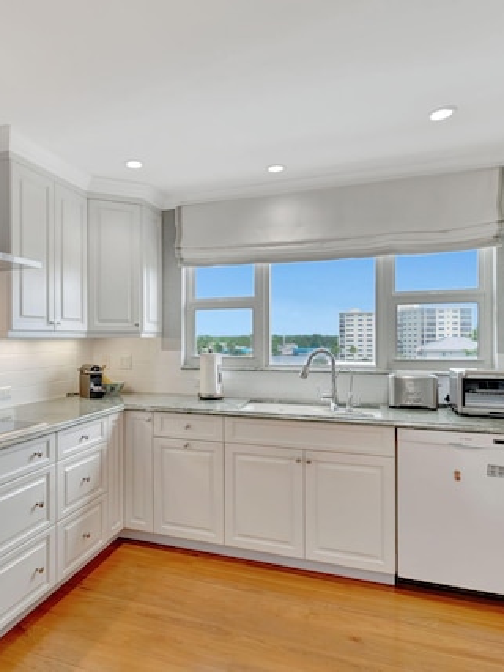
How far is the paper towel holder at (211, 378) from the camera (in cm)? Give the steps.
Edges: (210, 351), (210, 400)
True size ~ 33.5 cm
Size in the image = 400 - 351 = 49 px
Focal length ~ 460 px
Distance from the camera = focal length * true size / size in the image = 460 * 33.5 / 49 = 314.5 cm
